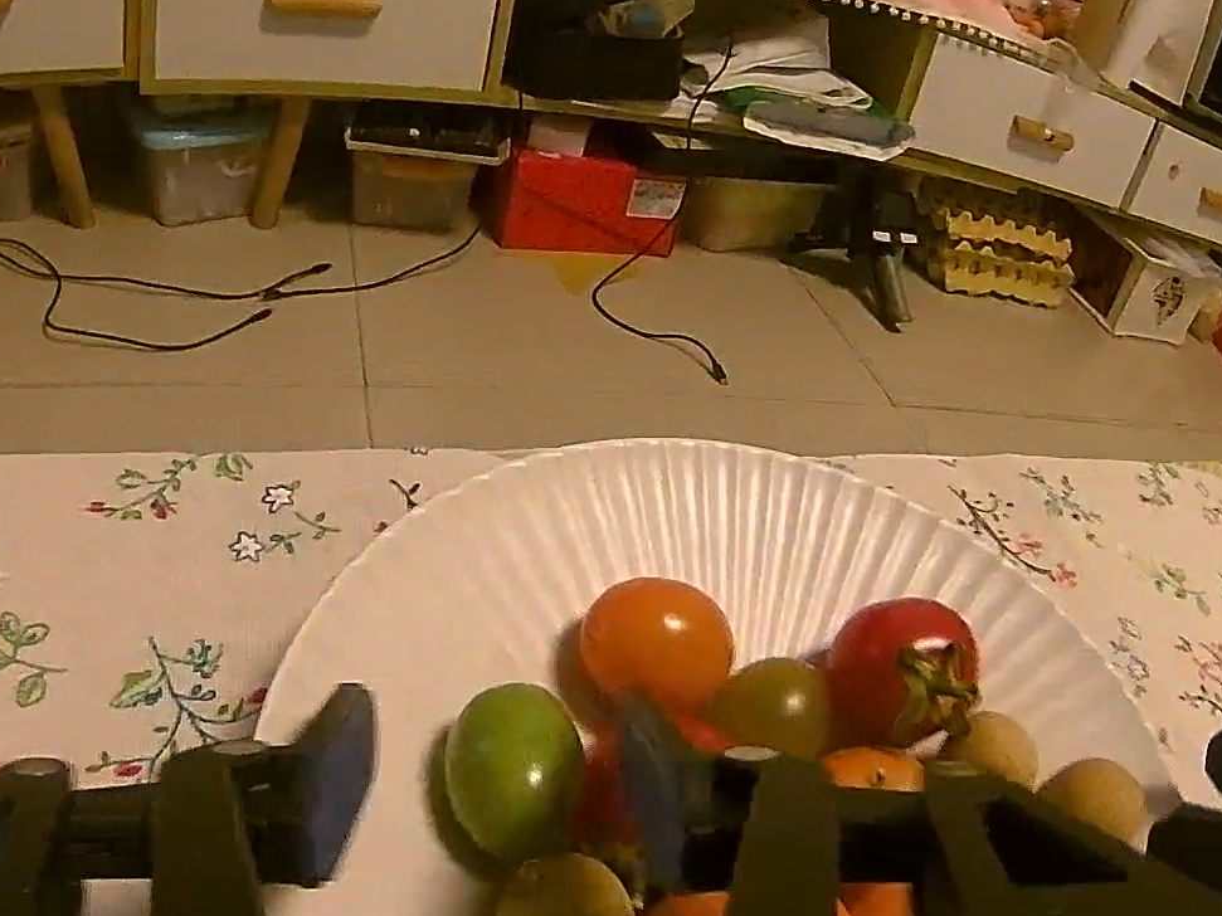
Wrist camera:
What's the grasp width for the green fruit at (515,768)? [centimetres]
Just about 2.6 cm.
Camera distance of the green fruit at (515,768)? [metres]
The green fruit at (515,768) sits about 0.169 m away.
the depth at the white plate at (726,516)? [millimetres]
The camera is 239 mm from the white plate at (726,516).
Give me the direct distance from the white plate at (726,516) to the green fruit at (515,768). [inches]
approx 3.9 in
